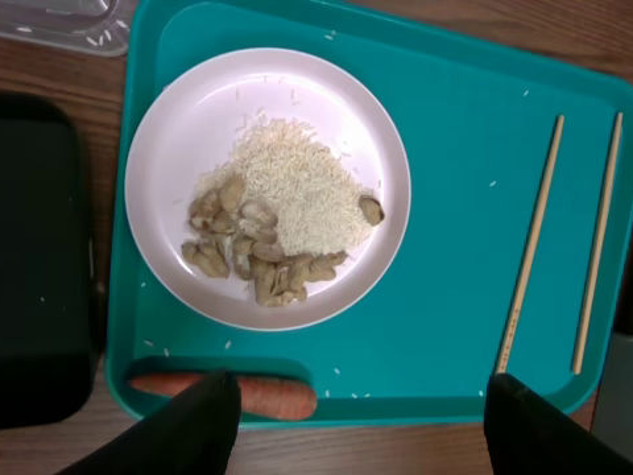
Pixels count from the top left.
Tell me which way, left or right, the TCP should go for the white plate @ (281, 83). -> left
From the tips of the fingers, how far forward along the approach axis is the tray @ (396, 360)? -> 19.9 cm
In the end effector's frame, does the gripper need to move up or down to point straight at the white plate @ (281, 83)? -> up
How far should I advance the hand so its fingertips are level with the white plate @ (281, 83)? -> 23.1 cm
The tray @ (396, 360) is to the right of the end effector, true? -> yes
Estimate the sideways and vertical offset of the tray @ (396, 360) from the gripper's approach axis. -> 2.7 cm to the right, then 17.0 cm down
